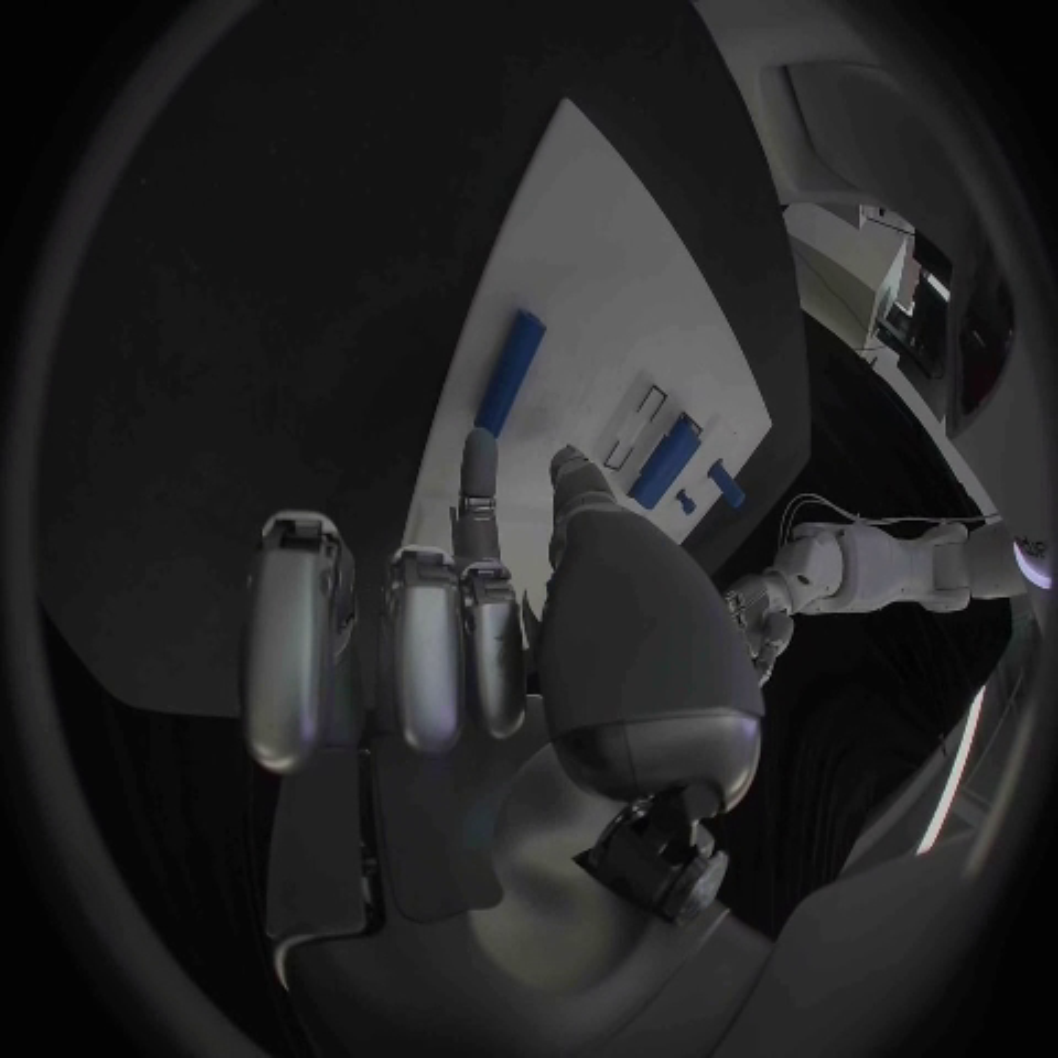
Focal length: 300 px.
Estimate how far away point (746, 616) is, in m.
0.327
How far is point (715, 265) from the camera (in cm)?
13.9
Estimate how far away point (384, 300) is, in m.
0.102
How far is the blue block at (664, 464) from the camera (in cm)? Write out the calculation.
Actual span: about 6.2 cm
Opposite edges: (638, 500), (695, 424)
Span in the image = sqrt((695 - 638)^2 + (500 - 424)^2) = 95 px
Distance = focal length * actual span / span in the image = 300 * 6.2 / 95 = 19.6 cm
